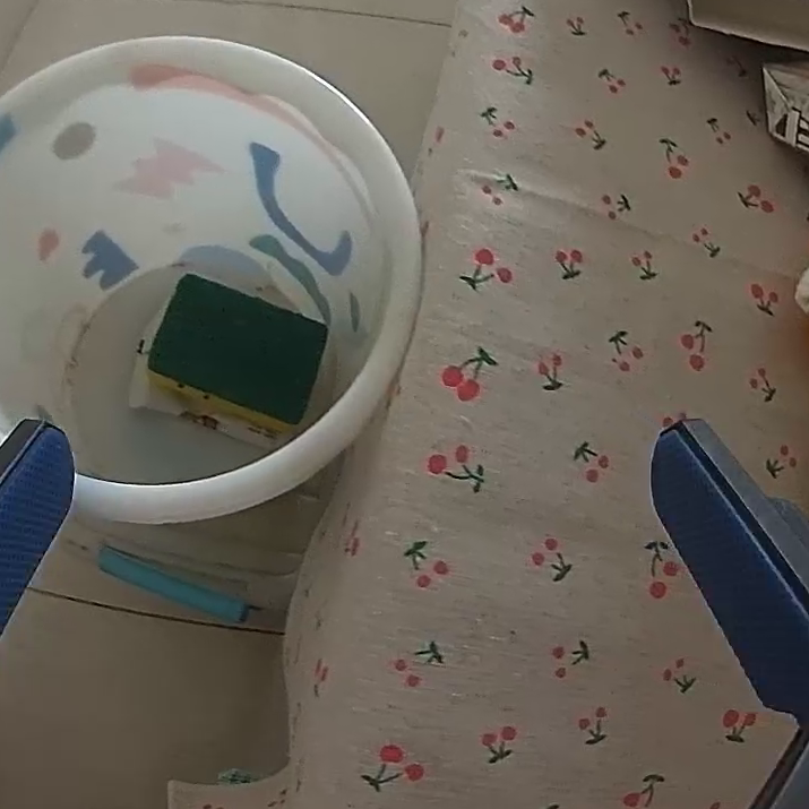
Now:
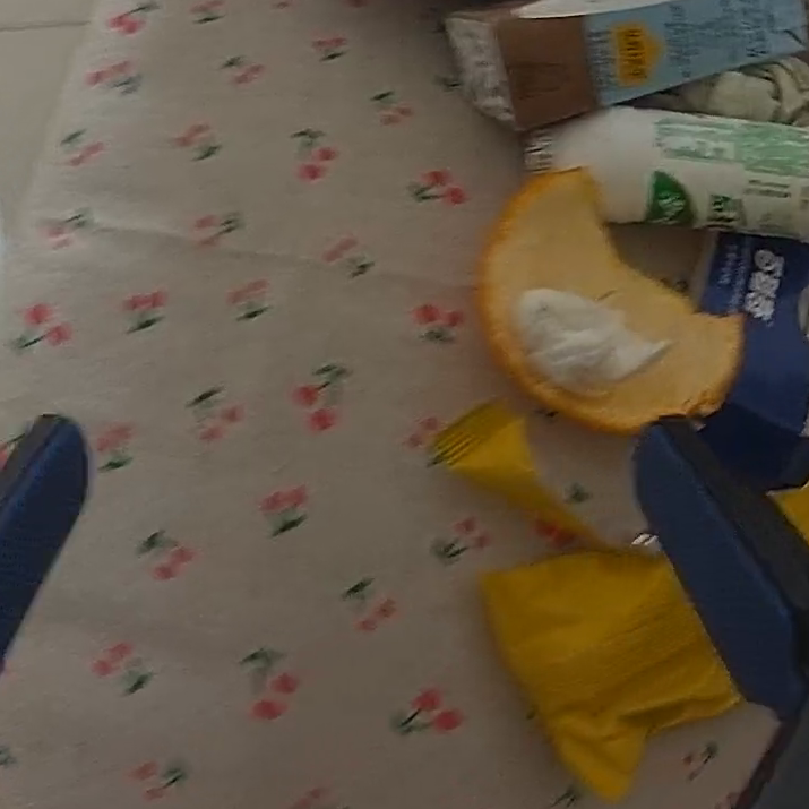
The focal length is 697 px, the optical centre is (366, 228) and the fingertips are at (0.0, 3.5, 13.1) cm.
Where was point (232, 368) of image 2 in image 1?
[636, 316]
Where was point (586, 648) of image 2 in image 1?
out of view
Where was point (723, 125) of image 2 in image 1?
out of view
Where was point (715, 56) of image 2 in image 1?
out of view
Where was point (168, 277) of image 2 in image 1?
[584, 240]
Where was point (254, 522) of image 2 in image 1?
[653, 437]
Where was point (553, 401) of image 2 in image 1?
out of view
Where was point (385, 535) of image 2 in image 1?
[737, 452]
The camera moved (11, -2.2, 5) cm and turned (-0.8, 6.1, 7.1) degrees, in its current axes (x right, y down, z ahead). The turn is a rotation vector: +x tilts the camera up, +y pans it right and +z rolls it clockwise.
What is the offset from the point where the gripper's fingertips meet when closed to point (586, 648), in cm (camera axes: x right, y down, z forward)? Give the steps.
Match in image 1: out of view, so can't triangulate
Depth: about 15.1 cm
Right of the camera: about 5.8 cm
Down from the camera: about 11.0 cm
Offset = (right, down, depth) - fingertips = (5.8, 11.0, 15.1) - (0.0, 3.5, 13.1) = (5.8, 7.5, 2.0) cm
Between the fingers? no
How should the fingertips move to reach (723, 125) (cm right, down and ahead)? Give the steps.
Match in image 1: out of view, so can't triangulate
Depth: about 20.0 cm
Right of the camera: about 11.4 cm
Down from the camera: about -3.3 cm
Offset = (right, down, depth) - fingertips = (11.4, -3.3, 20.0) - (0.0, 3.5, 13.1) = (11.4, -6.8, 6.9) cm
Between the fingers? no
